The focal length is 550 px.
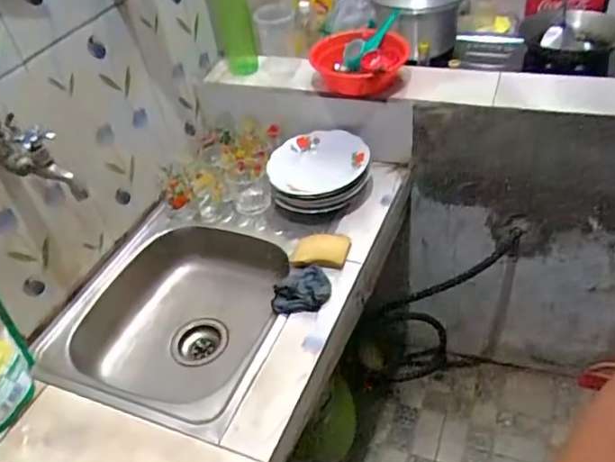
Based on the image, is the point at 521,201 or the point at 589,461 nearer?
the point at 589,461

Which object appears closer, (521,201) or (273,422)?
(273,422)

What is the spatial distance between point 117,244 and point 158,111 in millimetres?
280

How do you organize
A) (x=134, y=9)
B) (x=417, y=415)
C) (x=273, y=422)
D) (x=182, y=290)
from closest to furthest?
1. (x=273, y=422)
2. (x=134, y=9)
3. (x=182, y=290)
4. (x=417, y=415)

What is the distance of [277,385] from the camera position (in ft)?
2.723

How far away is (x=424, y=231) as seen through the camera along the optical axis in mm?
1309

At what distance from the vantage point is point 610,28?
159.3 centimetres

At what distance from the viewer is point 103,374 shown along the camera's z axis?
1.050m

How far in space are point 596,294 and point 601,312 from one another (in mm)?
64

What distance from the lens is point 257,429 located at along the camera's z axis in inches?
31.81

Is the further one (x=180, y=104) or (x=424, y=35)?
(x=424, y=35)

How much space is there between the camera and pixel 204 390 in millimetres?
1056

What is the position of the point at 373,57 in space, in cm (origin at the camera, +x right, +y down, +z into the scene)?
(13.3, -35.1, 112.0)

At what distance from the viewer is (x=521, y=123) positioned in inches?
42.54

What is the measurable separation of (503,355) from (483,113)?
792 millimetres

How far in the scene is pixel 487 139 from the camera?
111.9cm

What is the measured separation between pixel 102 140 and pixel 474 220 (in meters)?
0.822

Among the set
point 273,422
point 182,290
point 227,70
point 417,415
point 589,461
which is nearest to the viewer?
point 589,461

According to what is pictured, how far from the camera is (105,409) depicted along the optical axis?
33.13 inches

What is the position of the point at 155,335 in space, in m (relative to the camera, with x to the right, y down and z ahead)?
(-0.292, 0.201, 1.073)

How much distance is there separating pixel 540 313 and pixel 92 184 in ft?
3.663

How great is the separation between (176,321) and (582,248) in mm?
892

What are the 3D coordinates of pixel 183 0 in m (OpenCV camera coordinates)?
(-0.244, -0.454, 1.114)
